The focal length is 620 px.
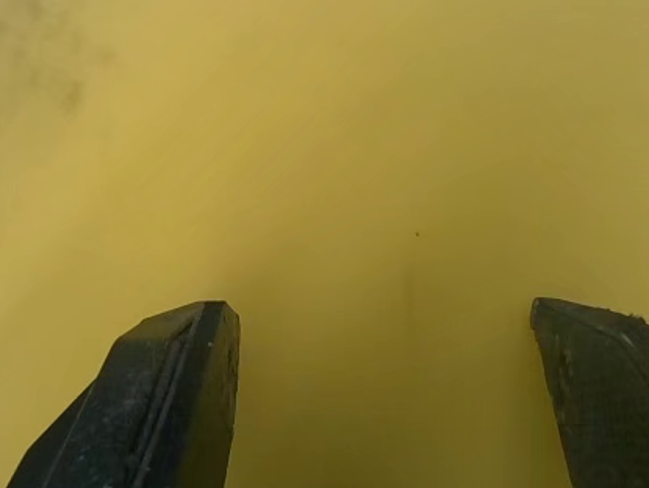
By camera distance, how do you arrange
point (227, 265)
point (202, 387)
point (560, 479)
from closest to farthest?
point (202, 387)
point (560, 479)
point (227, 265)

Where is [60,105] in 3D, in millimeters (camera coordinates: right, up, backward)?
(-60, 31, -141)

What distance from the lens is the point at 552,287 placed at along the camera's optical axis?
10.7 centimetres

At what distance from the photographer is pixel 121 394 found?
0.066 metres

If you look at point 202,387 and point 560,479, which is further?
point 560,479

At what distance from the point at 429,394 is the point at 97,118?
0.094 meters

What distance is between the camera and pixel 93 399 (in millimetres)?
66

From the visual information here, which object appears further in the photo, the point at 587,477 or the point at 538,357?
the point at 538,357

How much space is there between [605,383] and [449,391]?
0.103ft

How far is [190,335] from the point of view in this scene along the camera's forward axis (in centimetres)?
7.6

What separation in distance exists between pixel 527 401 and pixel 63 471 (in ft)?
0.235

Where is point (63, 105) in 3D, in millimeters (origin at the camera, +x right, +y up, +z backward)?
(-59, 31, -141)

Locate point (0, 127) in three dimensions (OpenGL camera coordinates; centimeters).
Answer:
(-7.3, 2.6, -14.0)

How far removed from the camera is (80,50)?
146 millimetres

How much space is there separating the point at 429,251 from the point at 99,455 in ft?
0.229

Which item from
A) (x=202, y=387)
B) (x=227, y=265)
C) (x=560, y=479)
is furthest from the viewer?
(x=227, y=265)

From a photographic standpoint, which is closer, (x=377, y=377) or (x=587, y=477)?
(x=587, y=477)

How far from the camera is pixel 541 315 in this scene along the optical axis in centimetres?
9.9

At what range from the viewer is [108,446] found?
61mm

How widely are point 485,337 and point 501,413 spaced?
13 mm

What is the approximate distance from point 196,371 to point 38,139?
92mm

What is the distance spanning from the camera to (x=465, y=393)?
0.330ft

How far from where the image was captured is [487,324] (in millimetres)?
106
